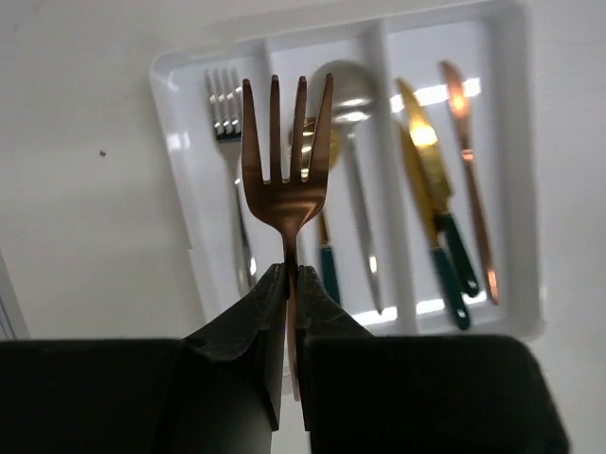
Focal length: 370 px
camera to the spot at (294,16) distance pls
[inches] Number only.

10.8

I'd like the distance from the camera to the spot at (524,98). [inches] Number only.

11.8

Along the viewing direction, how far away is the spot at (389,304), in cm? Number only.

32.5

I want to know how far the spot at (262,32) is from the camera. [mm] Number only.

273

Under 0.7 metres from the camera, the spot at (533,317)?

Yes

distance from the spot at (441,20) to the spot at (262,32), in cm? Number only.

13.4

